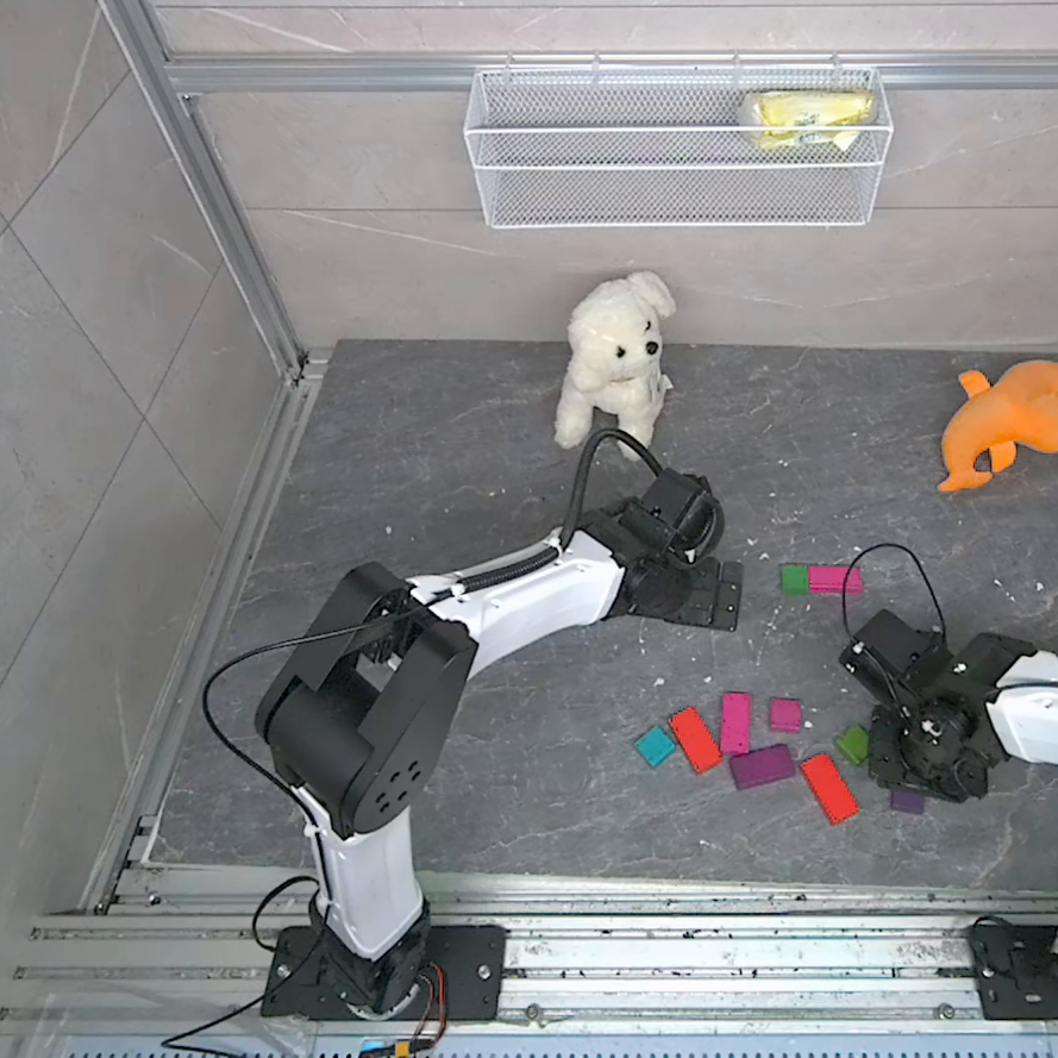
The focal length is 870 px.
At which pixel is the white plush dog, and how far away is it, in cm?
(614, 326), 98.2 cm
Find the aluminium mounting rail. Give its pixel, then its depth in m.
(611, 991), 0.743 m
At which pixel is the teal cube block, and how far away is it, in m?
(655, 747), 0.869 m
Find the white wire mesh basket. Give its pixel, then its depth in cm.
(736, 146), 91.1 cm
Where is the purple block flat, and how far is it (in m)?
(770, 761), 0.867 m
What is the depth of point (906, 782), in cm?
76.5
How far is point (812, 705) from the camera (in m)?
0.907
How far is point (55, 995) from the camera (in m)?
0.745
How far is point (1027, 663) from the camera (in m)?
0.615
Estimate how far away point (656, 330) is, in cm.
102.2
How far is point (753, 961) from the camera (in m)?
0.764
